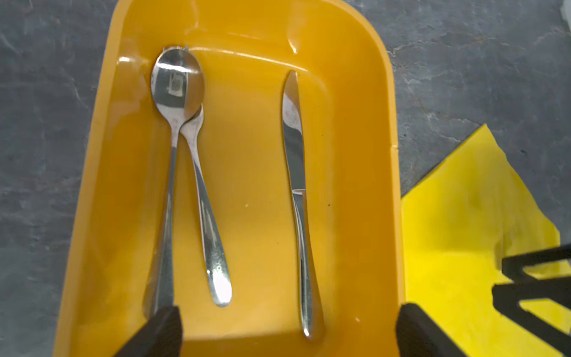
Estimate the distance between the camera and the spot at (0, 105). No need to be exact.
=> 17 cm
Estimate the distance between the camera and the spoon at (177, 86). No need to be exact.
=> 19 cm
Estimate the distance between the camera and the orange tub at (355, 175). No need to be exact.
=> 21 cm
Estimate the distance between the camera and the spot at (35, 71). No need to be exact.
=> 18 cm
